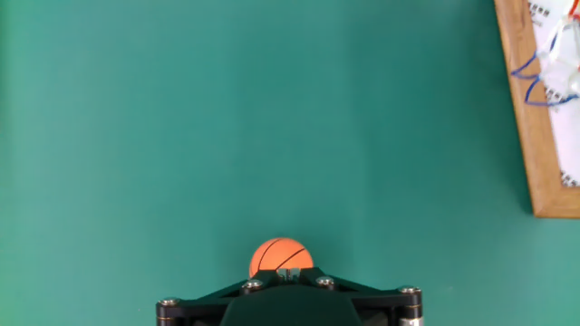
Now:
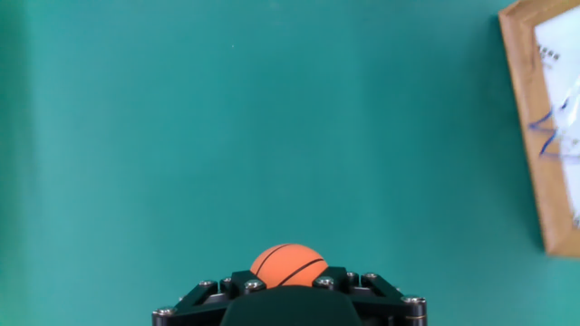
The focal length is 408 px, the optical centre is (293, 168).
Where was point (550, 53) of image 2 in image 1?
[540, 9]
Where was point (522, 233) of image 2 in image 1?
[509, 195]
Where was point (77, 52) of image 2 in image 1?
out of view
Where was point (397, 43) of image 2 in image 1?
out of view
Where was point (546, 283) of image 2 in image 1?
[534, 248]
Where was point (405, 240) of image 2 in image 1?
[388, 199]
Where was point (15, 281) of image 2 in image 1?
out of view
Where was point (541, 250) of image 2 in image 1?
[528, 213]
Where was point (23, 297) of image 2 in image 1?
out of view
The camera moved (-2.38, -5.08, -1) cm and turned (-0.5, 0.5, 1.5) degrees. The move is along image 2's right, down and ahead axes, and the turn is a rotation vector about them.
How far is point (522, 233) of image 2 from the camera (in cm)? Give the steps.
Same point in image 1: (509, 195)
Lens distortion: small
Without the rotation = (509, 195) rotated by (0.5, -0.5, -1.5) degrees = (505, 186)
Disparity in y = 186 - 233 = -47 px
Pixels from centre = 186 - 168 = 18 px
Depth = (focal length * move down - pixels from centre * move ahead) / disparity = (408 * (-5.08) - 18 * (-1)) / (-47) = (-2072.64 - (-18)) / (-47) = -2054.64 / (-47) = 43.7 cm
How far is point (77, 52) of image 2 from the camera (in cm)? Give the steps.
Same point in image 1: out of view, so can't triangulate
Estimated depth ≈ 44.9 cm
